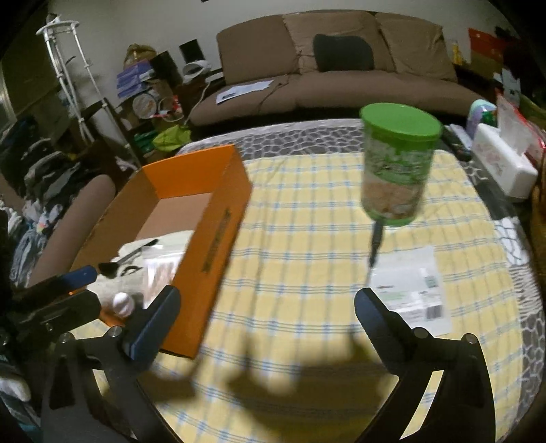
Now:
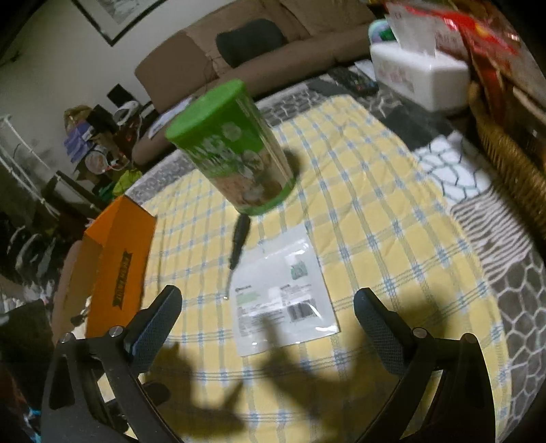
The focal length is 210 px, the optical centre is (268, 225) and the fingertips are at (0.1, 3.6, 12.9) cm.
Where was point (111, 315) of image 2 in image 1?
[195, 281]
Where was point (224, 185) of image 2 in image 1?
[390, 190]
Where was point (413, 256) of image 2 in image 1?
[489, 291]
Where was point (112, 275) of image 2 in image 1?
[210, 233]
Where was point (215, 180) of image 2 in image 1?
[386, 184]
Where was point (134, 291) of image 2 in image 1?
[222, 259]
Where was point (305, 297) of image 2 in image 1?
[438, 302]
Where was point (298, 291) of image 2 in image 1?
[433, 297]
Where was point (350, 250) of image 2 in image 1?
[458, 276]
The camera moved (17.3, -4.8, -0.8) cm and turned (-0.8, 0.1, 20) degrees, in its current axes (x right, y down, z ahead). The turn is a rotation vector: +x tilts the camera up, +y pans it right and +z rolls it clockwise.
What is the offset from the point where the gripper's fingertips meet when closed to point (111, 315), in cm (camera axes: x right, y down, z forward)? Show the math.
In image 1: (195, 281)
Lens distortion: too large to triangulate
Estimated depth ≈ 21.6 cm
Right of the camera ≈ -22.2 cm
Down from the camera ≈ 12.8 cm
From the fingertips = (right, down, depth) − fingertips = (-22.2, 12.8, 21.6) − (0.1, 3.6, 12.9) = (-22.3, 9.2, 8.7) cm
Would closing now pinch that exact spot? no
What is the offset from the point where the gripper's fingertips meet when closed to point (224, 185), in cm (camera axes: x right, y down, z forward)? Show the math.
In image 1: (390, 190)
Lens distortion: too large to triangulate
Estimated depth ≈ 22.8 cm
Right of the camera ≈ -4.9 cm
Down from the camera ≈ -4.5 cm
From the fingertips = (right, down, depth) − fingertips = (-4.9, -4.5, 22.8) − (0.1, 3.6, 12.9) = (-5.0, -8.1, 9.9) cm
Would closing now pinch that exact spot? no
